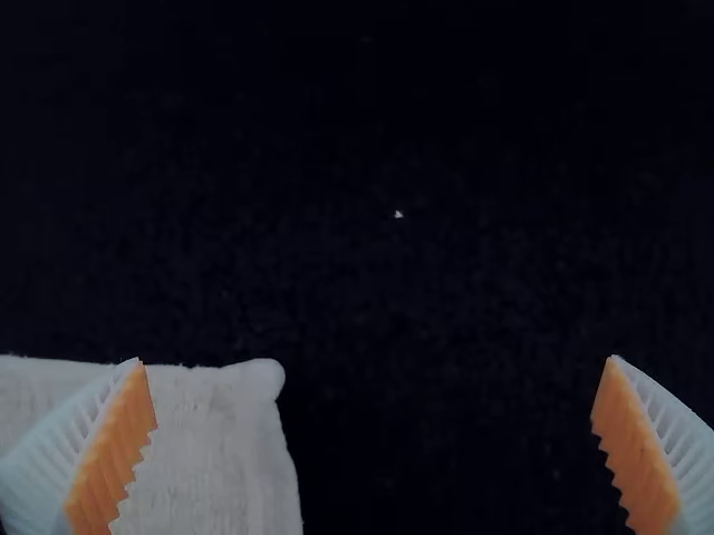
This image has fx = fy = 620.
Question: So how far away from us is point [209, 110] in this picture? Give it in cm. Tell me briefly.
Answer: 22.1 cm, roughly.

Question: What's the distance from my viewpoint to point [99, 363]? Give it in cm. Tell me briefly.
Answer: About 17.9 cm.

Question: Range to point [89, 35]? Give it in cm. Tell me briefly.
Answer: Roughly 23.6 cm.

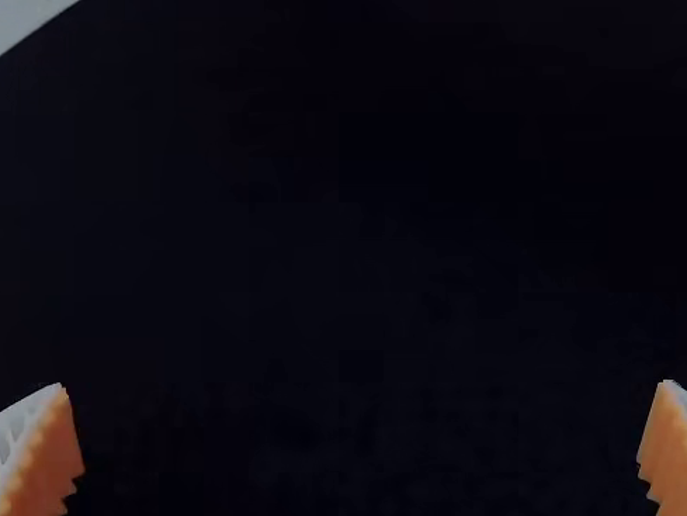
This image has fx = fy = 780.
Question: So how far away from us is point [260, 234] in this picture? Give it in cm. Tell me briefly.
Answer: 29.7 cm, roughly.

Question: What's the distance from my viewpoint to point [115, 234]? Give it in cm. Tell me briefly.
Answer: About 31.6 cm.

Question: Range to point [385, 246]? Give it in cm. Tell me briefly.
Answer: Roughly 28.0 cm.

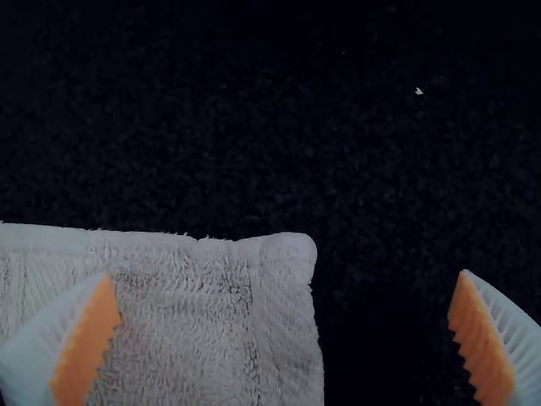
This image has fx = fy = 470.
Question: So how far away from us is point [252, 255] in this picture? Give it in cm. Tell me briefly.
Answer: 11.8 cm, roughly.

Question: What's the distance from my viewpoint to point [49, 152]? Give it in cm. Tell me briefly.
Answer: About 12.5 cm.

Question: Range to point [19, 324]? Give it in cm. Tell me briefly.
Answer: Roughly 10.8 cm.

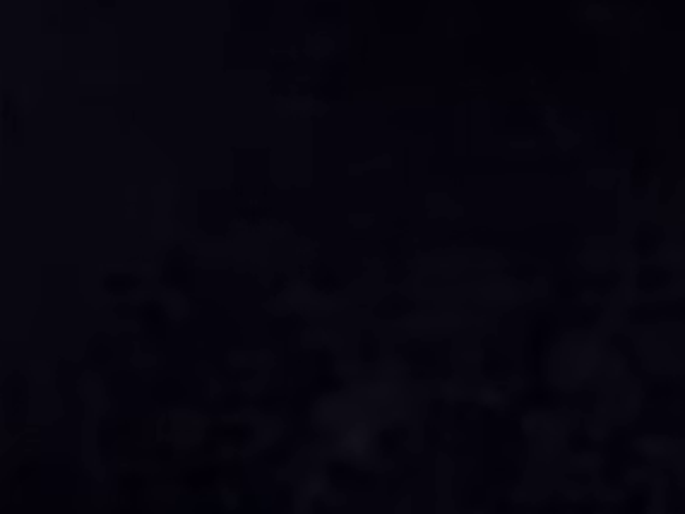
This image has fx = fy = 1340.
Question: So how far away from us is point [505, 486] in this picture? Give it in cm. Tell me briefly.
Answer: 19.4 cm, roughly.

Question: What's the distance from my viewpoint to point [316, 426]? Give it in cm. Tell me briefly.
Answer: About 20.7 cm.

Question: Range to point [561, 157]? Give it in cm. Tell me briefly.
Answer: Roughly 23.1 cm.

